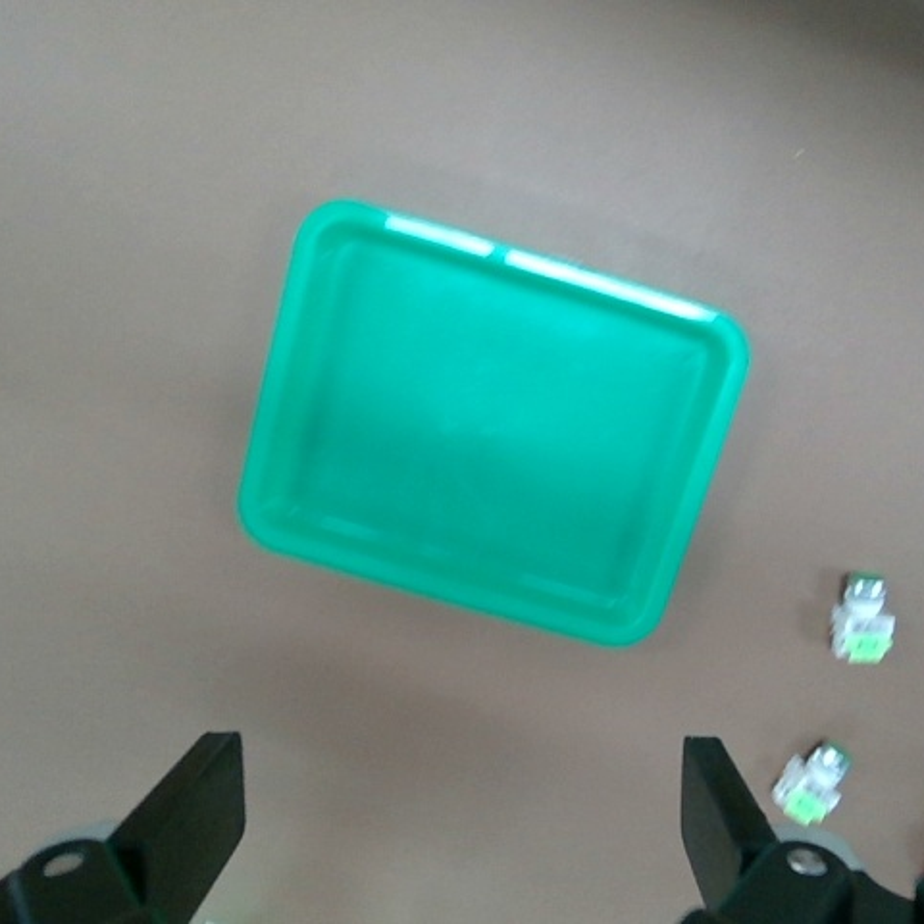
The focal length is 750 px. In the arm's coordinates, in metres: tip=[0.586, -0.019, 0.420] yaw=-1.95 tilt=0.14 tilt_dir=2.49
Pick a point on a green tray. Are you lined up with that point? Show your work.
Green tray: pixel (491, 424)
Spot straight below the gripper: (520, 427)
Error right in the picture ≈ -0.022 m
Error up in the picture ≈ 0.003 m
Picture right, in the arm's axes = (cos(yaw), sin(yaw)) = (cos(-1.95), sin(-1.95)) = (-0.370, -0.929)
Picture up, in the arm's axes = (-sin(yaw), cos(yaw)) = (0.929, -0.370)
Move = error right · picture right + error up · picture up = -0.022 · (-0.370, -0.929) + 0.003 · (0.929, -0.370) = (0.011, 0.019) m
Goal = tip + move = (0.586, -0.019) + (0.011, 0.019) = (0.597, 0.000) m
Distance to move = √(0.011² + 0.019²) = 0.022 m
Lined up (within 0.02 m)? 0.022 ≥ 0.02, so no
